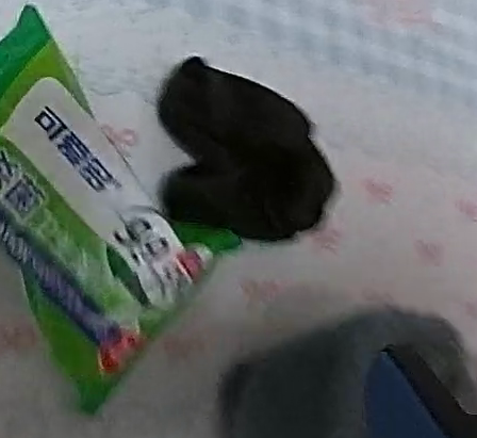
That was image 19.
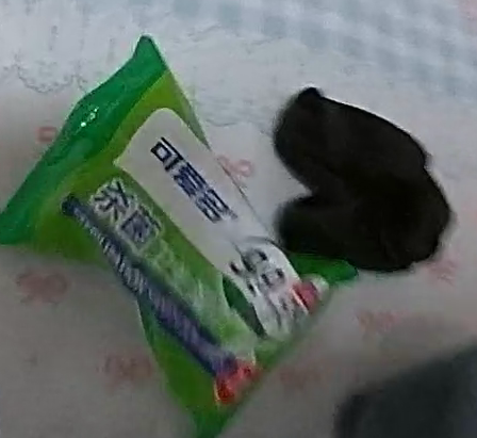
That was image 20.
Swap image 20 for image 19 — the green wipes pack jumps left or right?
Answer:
left
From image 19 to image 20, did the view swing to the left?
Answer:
yes
